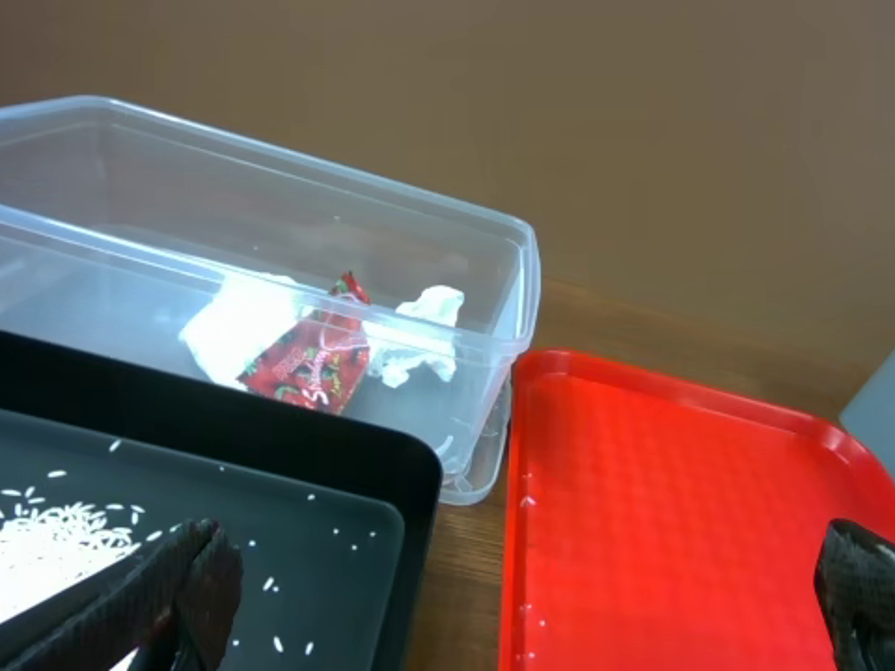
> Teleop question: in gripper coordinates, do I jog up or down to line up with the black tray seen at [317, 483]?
down
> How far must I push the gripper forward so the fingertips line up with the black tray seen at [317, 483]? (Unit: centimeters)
approximately 17.3 cm
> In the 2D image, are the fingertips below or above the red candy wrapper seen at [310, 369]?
below
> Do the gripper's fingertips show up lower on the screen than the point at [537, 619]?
no
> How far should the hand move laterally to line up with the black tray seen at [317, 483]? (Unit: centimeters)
left: 10.8 cm
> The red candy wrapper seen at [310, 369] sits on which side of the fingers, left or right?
left
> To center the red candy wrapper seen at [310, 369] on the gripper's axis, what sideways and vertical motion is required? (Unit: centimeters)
left: 11.7 cm and down: 8.6 cm
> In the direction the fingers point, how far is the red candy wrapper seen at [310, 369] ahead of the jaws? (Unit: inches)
approximately 8.4 in
